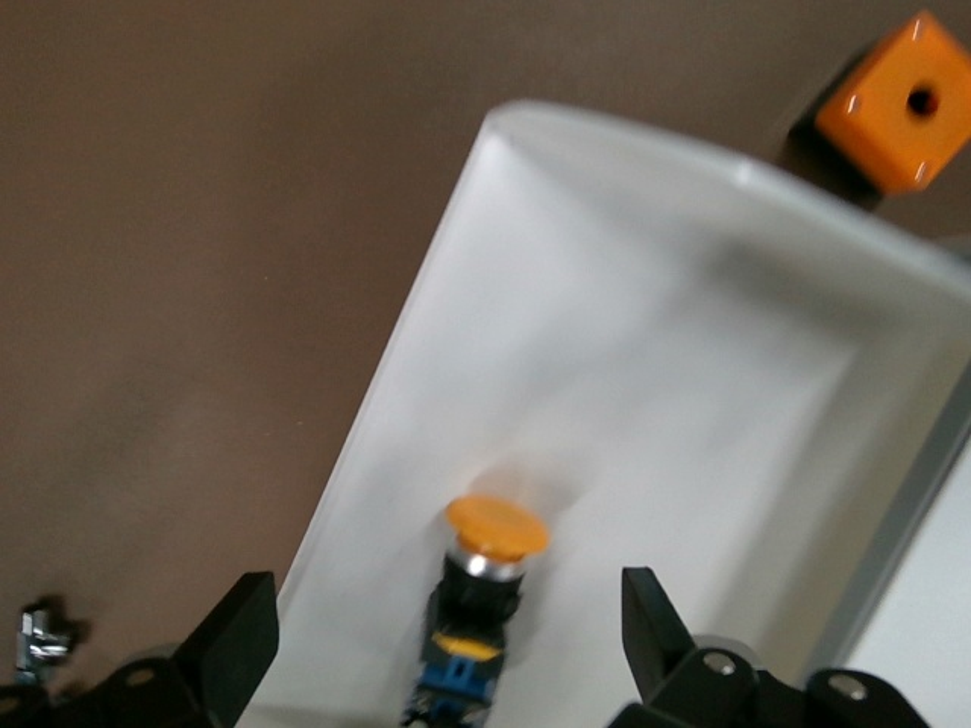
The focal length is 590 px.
tool tip to the button near (498,528), distance please
Answer: 2.8 inches.
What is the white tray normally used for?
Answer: Holding or sorting items
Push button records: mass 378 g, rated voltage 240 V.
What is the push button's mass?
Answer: The push button's mass is 378 g.
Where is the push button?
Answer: The push button is in the white tray.
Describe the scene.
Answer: A white tray sits on a brown surface, with an orange-capped push button inside it. An orange box with a round hole is at the top right, and a small shiny metal object is at the bottom left. Two black gripper fingers show at the bottom edge.
